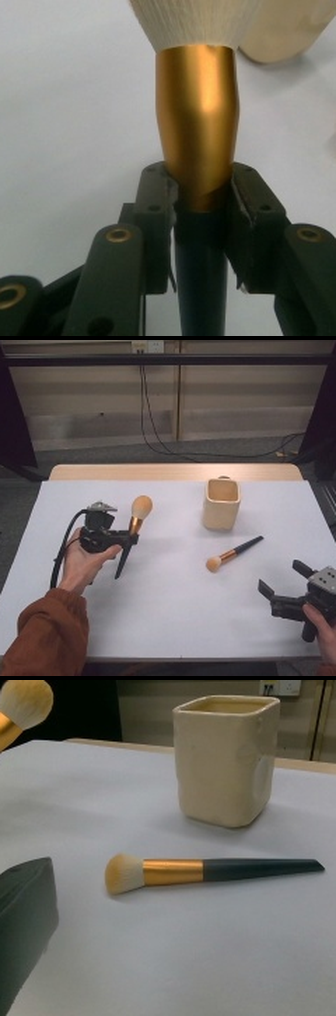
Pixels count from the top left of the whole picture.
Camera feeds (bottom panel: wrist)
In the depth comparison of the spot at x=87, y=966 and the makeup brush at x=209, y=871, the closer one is the spot at x=87, y=966.
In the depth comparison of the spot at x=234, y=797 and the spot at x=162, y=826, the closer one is the spot at x=234, y=797.
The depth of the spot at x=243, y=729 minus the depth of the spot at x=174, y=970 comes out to six centimetres.
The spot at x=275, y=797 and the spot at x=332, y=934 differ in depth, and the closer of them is the spot at x=332, y=934.
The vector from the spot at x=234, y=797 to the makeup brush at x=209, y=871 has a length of eight centimetres.
